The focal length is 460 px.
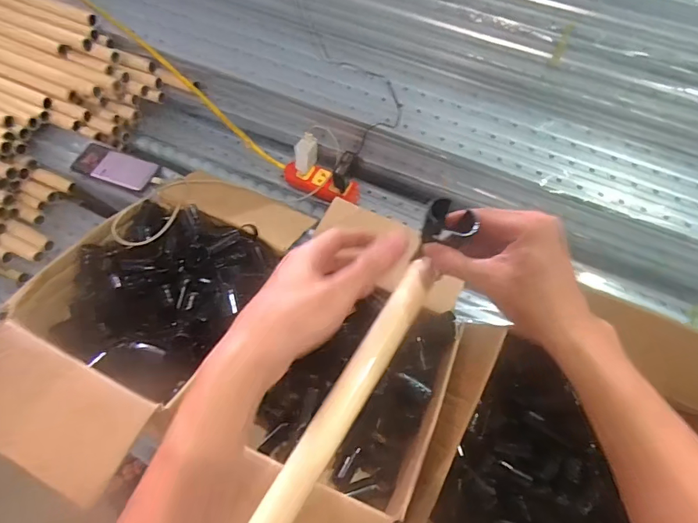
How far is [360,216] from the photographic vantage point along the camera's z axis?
811mm

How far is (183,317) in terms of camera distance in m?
0.721

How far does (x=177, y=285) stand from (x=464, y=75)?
62.5 cm

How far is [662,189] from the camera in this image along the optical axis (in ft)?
2.544

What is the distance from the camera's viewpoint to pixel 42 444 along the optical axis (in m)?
0.598

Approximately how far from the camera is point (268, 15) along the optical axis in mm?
866

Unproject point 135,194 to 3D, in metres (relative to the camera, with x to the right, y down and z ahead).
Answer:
(-0.411, -0.129, 0.881)

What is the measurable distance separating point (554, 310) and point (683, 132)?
2.164ft

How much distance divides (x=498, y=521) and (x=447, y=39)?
0.787m

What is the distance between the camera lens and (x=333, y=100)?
879mm

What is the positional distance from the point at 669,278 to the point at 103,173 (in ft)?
3.520

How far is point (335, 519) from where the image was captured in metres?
0.513

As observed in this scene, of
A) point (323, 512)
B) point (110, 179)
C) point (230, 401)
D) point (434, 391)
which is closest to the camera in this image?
point (230, 401)

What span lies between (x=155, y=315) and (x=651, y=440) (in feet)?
2.142

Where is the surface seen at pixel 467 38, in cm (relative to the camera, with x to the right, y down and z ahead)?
(20.8, -39.0, 80.0)

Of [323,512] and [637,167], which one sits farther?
[637,167]

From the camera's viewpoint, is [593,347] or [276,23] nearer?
[593,347]

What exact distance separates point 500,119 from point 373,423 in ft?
1.898

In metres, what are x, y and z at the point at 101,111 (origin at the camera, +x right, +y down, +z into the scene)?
(-0.534, -0.323, 0.987)

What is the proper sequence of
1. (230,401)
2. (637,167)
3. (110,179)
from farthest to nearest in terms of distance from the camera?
1. (110,179)
2. (637,167)
3. (230,401)

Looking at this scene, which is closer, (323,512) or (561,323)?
(561,323)

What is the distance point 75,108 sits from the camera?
94.5 cm

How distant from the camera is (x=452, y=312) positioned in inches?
27.56
